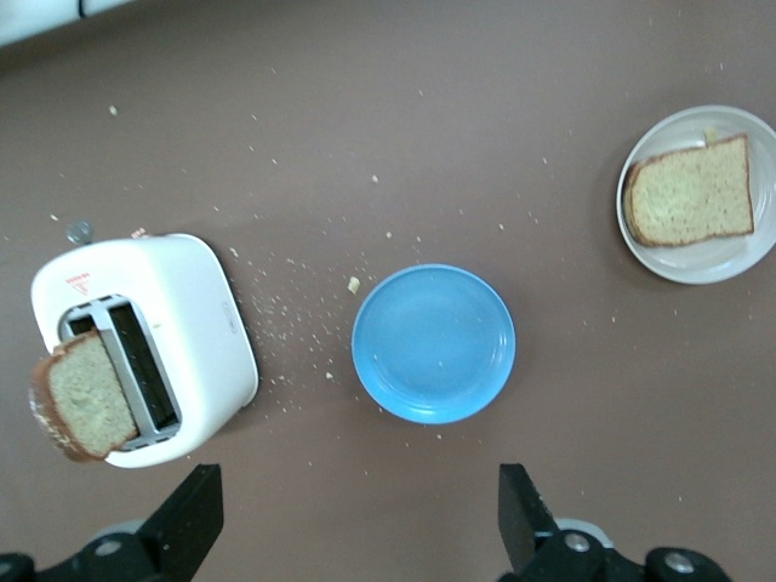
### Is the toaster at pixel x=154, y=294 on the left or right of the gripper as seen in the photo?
left

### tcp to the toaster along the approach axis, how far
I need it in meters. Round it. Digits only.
0.27

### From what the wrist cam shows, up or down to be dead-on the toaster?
up

